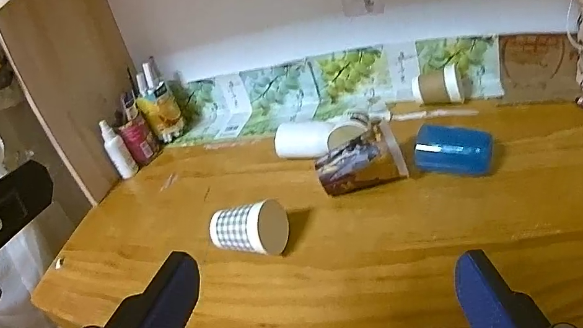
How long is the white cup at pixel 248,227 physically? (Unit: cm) 10.3
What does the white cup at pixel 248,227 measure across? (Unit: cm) 5.9
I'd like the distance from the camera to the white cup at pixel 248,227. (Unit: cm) 44.3
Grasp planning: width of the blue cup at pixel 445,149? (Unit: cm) 6.2
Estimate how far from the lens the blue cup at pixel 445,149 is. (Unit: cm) 49.1
